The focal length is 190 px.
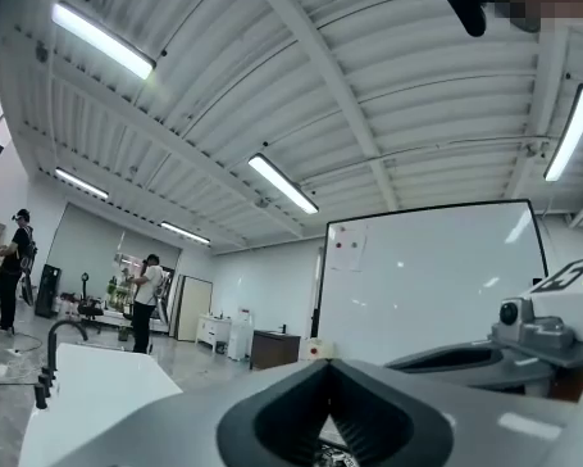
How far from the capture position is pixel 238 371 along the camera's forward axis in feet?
8.926

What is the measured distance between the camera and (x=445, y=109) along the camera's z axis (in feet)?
4.017

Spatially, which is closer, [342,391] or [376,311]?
[342,391]

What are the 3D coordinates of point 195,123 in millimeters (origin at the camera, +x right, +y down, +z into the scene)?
(-1052, -1192, 1976)

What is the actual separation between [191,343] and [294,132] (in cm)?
499.4

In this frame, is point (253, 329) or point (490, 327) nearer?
point (490, 327)

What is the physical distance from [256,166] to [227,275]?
11.689ft

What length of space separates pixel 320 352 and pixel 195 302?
15.857 ft

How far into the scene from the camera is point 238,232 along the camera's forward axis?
179.23 inches

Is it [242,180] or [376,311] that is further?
[242,180]

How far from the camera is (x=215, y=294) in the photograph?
16.026ft

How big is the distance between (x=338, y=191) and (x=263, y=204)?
3.373 feet

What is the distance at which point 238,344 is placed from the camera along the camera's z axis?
3536 millimetres

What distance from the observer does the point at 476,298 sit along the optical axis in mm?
528

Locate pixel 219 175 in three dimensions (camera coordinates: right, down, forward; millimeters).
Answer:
(-926, -758, 2509)

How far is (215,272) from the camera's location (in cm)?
520.7

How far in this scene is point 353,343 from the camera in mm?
776

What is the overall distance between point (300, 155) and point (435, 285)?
194.9 cm

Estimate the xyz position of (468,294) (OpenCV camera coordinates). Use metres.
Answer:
(0.715, 0.225, 0.556)

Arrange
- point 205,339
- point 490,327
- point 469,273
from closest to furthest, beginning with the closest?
point 490,327, point 469,273, point 205,339

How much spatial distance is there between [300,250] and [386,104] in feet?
9.581

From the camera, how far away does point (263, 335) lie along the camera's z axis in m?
3.014

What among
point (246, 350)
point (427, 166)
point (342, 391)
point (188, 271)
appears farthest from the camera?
point (188, 271)
